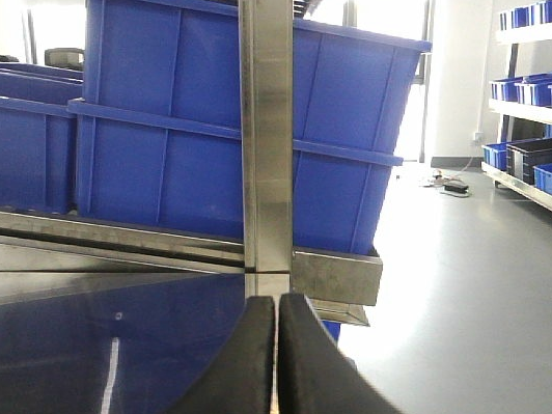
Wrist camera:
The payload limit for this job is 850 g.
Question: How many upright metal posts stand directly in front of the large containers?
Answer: One upright metal post stands in front of them.

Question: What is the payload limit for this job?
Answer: 850 g

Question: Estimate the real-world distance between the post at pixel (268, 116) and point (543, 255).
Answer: I'd say 2.739 metres.

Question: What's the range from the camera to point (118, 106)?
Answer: Maybe 0.703 metres.

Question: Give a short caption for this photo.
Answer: Blue plastic bins on a metal rack

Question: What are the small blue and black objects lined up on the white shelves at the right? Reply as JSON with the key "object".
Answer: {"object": "storage bins"}

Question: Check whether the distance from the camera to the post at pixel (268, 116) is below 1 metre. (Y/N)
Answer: Y

